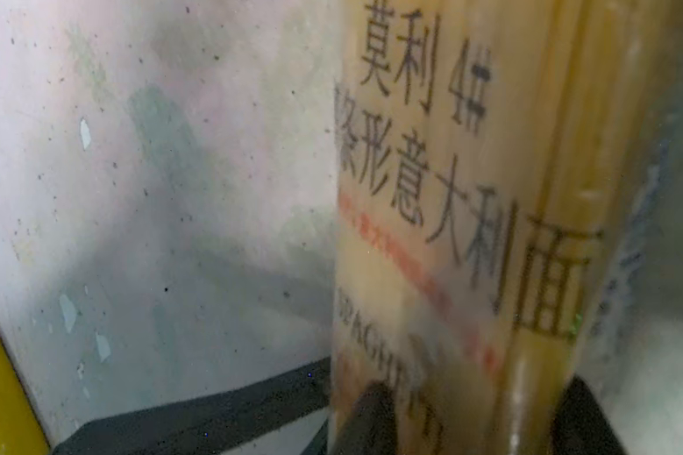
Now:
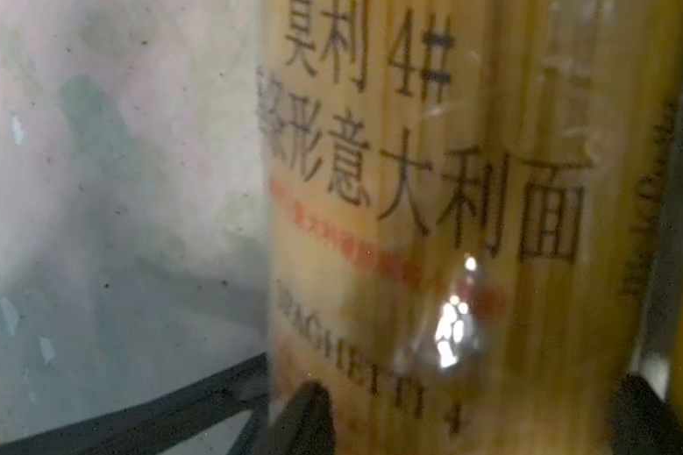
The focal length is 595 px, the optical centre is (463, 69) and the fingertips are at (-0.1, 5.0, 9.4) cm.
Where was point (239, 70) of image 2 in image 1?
[312, 89]
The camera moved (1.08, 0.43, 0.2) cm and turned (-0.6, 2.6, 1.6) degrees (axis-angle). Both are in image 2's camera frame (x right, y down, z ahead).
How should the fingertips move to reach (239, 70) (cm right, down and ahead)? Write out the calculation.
Same point in image 1: (312, 89)
Lens distortion: small
With the camera's turn undone = (312, 89) rotated by (0.6, -2.6, -1.6) degrees = (284, 88)
Disparity in x = 284 - 239 = 45 px
Pixels from centre = 284 - 463 = -179 px
Depth = (focal length · move right - pixels from centre · move ahead) / disparity = (595 · 1.08 - (-179) · 0.2) / 45 = (642.6 - (-35.8)) / 45 = 678.4 / 45 = 15.1 cm
Right of the camera = (x - centre x) · depth / focal length = (239 - 463) · 15.1 / 595 = -5.7 cm
Down from the camera = (y - centre y) · depth / focal length = (70 - 69) · 15.1 / 595 = 0.0 cm
From the fingertips = (right, down, depth) - fingertips = (-5.7, 0.0, 15.1) - (-0.1, 5.0, 9.4) = (-5.6, -5.0, 5.7) cm
Would closing now pinch that exact spot? no
